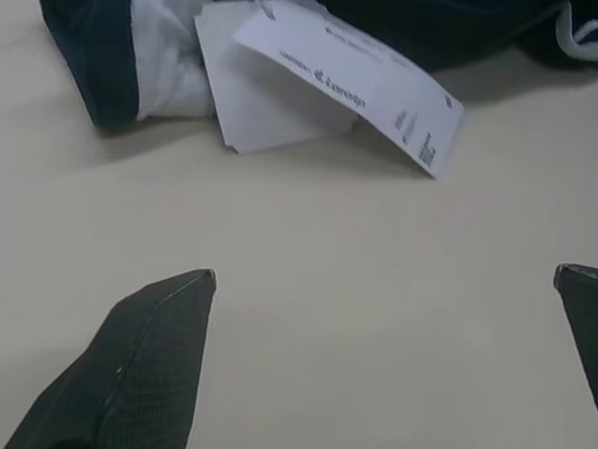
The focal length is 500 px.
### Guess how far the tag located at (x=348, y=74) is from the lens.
9.2 in

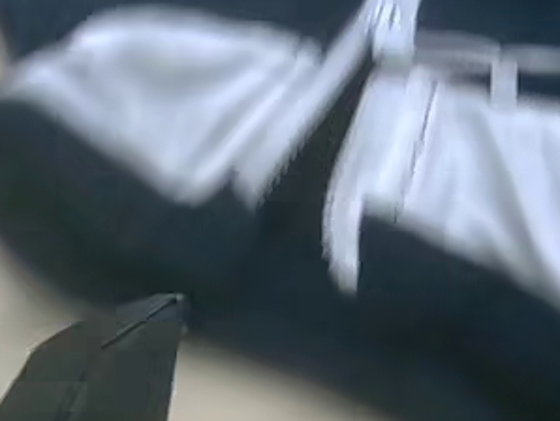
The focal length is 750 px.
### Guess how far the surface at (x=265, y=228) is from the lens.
7.1 in

